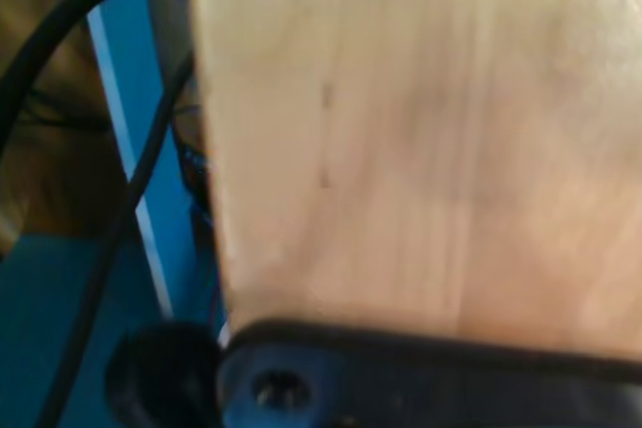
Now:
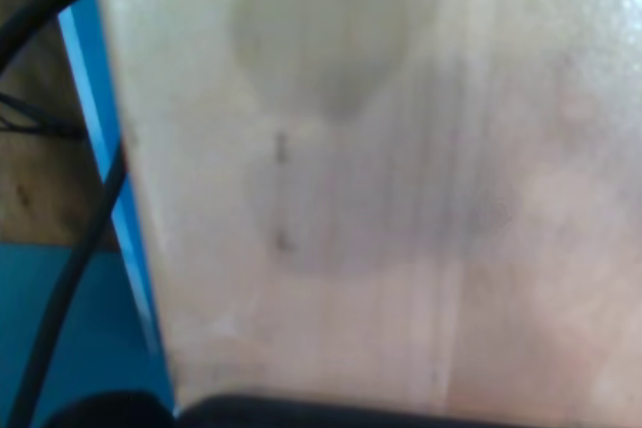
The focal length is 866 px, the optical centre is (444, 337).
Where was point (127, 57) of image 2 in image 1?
[206, 21]
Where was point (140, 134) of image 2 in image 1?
[212, 86]
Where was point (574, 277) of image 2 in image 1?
[564, 209]
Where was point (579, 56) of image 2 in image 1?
[565, 19]
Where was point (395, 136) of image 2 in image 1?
[418, 86]
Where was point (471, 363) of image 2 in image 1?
[479, 288]
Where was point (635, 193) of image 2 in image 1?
[613, 135]
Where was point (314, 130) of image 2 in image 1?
[353, 82]
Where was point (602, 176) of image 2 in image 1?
[586, 120]
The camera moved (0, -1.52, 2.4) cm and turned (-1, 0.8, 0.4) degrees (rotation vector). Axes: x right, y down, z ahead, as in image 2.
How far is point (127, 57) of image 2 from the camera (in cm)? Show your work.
In image 1: (206, 21)
Lens distortion: small
Corrected for the turn = (206, 21) rotated by (1, -0.8, -0.4) degrees = (189, 4)
Parallax in x = 189 − 127 = 62 px
Pixels from centre = 189 − 444 = -255 px
Depth = (focal length × move right − pixels from centre × move ahead) / parallax = (866 × 0 − (-255) × 2.4) / 62 = (0 − (-612)) / 62 = 612 / 62 = 9.9 cm
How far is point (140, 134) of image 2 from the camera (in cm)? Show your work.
In image 1: (212, 86)
Lens distortion: small
Corrected for the turn = (212, 86) rotated by (1, -0.8, -0.4) degrees = (196, 70)
Parallax in y = 70 − 134 = -64 px
Pixels from centre = 70 − 337 = -267 px
Depth = (focal length × move down − pixels from centre × move ahead) / parallax = (866 × (-1.52) − (-267) × 2.4) / (-64) = (-1316.32 − (-640.8)) / (-64) = -675.52 / (-64) = 10.6 cm
